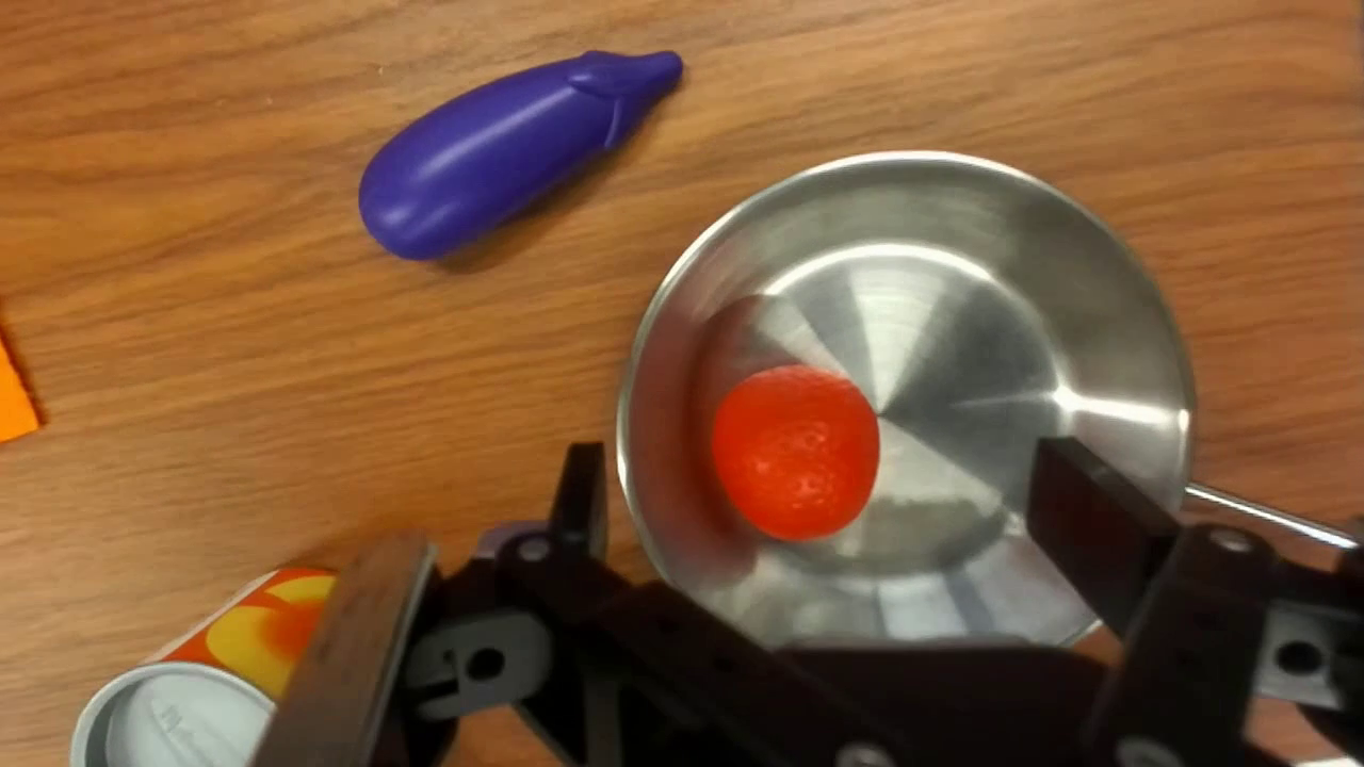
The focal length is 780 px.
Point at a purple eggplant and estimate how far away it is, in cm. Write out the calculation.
Pixel: (490, 160)
Endpoints: (365, 227), (668, 51)
Span in the image = √((668 - 365)² + (227 - 51)²) = 350 px
Actual span ≈ 9.0 cm
Depth = focal length · actual span / span in the image = 780 · 9.0 / 350 = 20.1 cm
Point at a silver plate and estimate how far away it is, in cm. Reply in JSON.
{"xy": [950, 341], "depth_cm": 21.7}
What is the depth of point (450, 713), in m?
0.112
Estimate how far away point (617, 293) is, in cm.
22.4
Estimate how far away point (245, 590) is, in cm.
23.4
